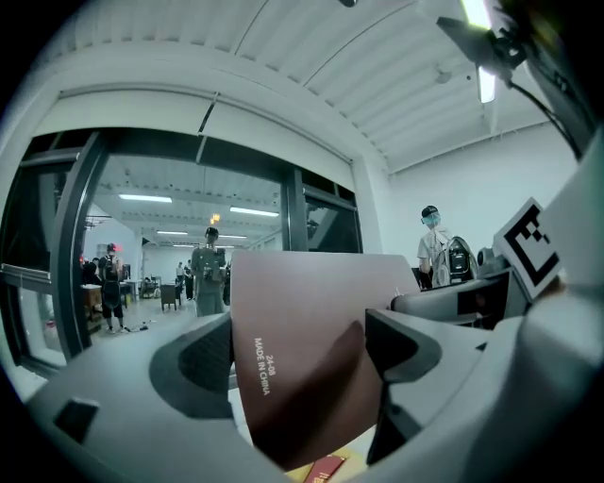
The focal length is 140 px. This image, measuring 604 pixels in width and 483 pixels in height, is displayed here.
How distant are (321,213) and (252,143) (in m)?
0.829

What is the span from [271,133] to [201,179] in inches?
78.31

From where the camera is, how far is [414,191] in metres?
1.790

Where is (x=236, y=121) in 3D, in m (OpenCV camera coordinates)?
(-0.481, -0.924, 0.811)

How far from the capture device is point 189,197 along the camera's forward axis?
8.090 feet

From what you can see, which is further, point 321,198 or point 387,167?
point 387,167

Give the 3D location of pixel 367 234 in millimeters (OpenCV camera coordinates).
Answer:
(761, -107, 1517)

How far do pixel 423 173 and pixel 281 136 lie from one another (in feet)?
7.123

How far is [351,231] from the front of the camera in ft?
5.131

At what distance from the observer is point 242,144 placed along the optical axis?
0.825 meters

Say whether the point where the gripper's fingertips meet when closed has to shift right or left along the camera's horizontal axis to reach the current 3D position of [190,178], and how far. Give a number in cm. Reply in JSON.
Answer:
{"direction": "left", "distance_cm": 202.0}

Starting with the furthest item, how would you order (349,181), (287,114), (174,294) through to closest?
(174,294) > (349,181) > (287,114)

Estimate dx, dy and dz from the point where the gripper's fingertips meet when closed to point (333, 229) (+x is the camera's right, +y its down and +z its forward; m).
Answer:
(0.320, -0.194, 1.271)

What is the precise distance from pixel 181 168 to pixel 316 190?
2288 millimetres

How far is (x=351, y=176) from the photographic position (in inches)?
64.06

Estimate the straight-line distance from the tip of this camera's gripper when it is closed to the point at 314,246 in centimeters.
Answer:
109.3

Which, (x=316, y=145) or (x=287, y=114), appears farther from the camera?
(x=316, y=145)

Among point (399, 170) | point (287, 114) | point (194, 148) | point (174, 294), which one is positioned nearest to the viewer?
point (194, 148)

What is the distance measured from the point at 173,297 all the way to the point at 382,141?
19.235ft

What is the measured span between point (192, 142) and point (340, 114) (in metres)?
1.521

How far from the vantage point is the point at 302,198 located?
3.733ft

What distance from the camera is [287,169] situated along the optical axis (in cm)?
122.3

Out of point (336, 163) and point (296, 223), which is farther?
point (336, 163)

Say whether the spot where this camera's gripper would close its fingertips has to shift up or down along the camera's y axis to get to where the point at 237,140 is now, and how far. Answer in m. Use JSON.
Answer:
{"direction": "up", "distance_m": 0.775}

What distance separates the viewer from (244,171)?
3.628 feet

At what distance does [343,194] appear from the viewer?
159.3 cm

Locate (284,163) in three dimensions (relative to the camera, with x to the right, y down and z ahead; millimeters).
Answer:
(-147, -737, 1191)
